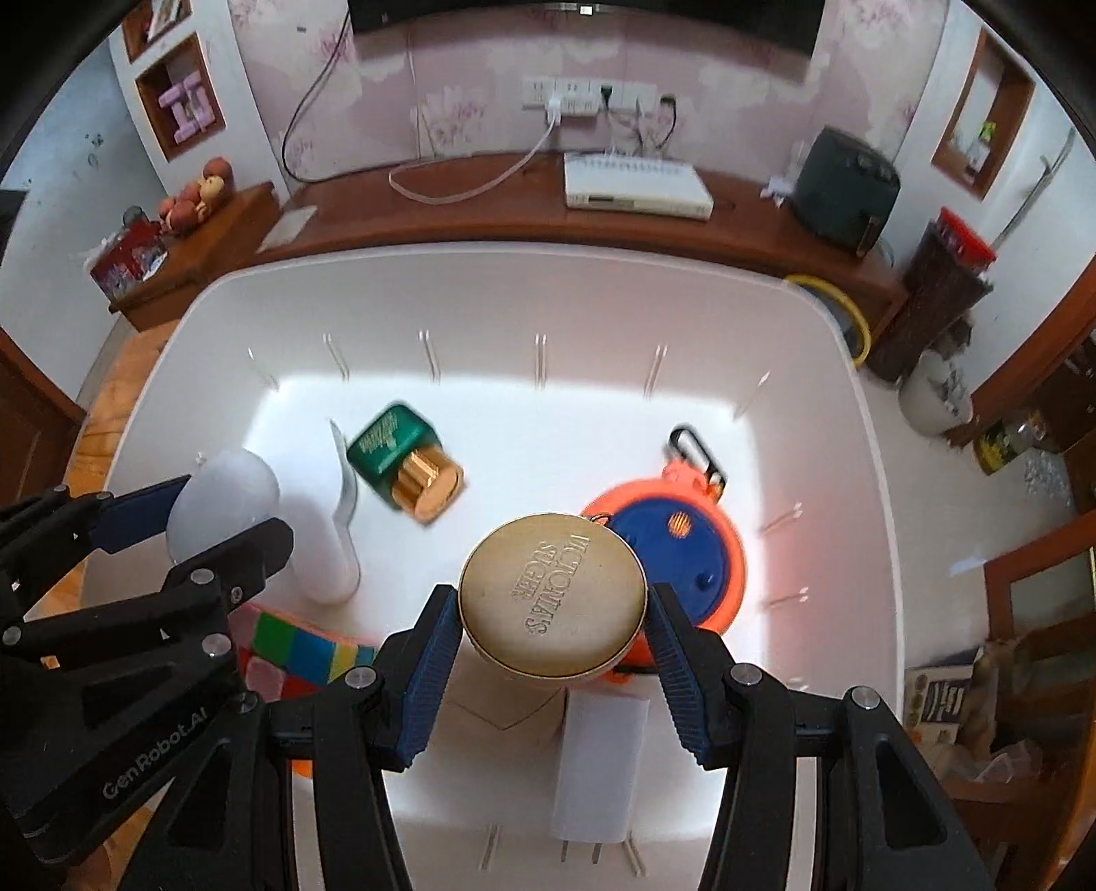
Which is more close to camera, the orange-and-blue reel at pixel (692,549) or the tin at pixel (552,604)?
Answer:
The closer one is the tin.
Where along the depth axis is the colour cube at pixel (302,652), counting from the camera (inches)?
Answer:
4.6in, roughly.
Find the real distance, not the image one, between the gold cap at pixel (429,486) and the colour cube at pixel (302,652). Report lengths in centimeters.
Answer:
8.3cm
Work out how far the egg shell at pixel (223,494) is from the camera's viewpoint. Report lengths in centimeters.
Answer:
Maybe 10.4cm.
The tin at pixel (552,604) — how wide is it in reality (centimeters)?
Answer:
About 5.1cm, judging by the image.
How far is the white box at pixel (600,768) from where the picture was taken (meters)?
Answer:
Its depth is about 0.114m.
